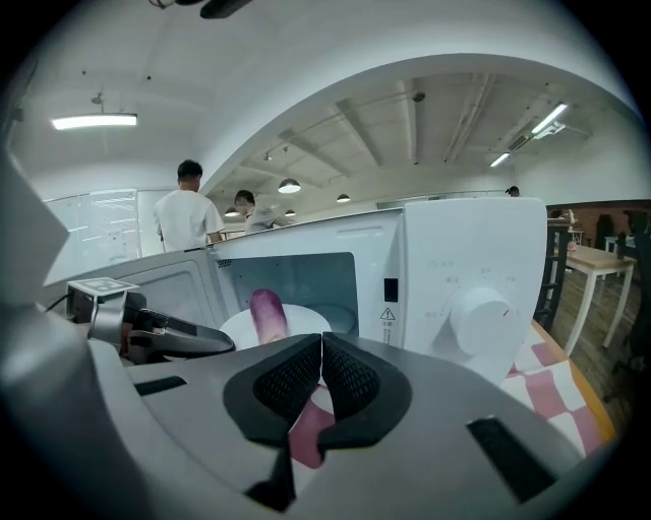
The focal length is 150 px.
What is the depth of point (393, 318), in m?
0.13
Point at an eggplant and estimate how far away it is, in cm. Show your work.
Position in the image: (268, 313)
Edge pixels: (253, 319), (283, 310)
Span in the image = sqrt((283 - 253)**2 + (319 - 310)**2) = 31 px
Actual span ~ 4.2 cm
Distance = focal length * actual span / span in the image = 150 * 4.2 / 31 = 20.3 cm
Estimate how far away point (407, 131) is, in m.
3.08
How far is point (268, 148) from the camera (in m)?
3.16
